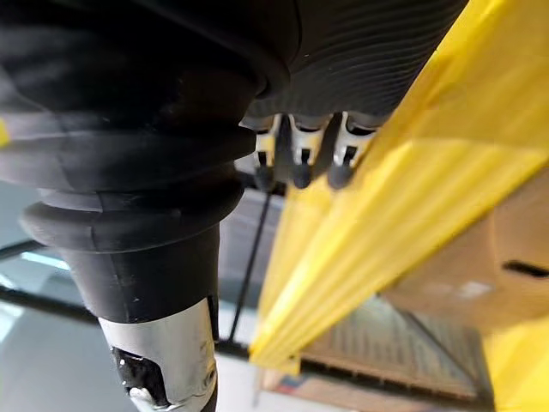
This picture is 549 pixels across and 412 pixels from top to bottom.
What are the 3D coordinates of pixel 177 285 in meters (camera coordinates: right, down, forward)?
(-0.026, 0.020, 0.077)

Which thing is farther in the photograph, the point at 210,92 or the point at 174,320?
the point at 174,320

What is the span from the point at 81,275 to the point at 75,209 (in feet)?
0.070

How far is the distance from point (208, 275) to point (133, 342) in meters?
0.030

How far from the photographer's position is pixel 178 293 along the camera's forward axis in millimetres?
78

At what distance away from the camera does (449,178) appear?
133 millimetres

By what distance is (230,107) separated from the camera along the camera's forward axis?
0.201 ft

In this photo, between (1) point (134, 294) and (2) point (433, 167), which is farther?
(2) point (433, 167)

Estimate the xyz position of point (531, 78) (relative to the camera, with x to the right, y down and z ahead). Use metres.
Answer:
(0.100, -0.053, 0.095)

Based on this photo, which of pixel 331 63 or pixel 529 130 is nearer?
pixel 331 63

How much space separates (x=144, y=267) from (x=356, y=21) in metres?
0.081

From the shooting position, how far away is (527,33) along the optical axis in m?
0.084

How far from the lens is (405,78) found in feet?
0.256

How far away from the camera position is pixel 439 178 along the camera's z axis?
13.4cm

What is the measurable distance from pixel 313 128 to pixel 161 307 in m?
0.092

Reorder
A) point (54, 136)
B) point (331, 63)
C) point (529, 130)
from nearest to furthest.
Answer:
point (54, 136) < point (331, 63) < point (529, 130)

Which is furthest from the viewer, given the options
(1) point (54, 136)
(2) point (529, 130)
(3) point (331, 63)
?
(2) point (529, 130)

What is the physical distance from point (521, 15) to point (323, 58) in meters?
0.073

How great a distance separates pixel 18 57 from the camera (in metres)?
0.041

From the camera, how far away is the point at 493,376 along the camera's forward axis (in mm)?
514

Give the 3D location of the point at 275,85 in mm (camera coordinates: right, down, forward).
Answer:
(2, -34, 68)

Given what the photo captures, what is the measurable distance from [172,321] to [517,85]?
153mm

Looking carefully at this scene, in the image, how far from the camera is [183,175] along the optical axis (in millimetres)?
59
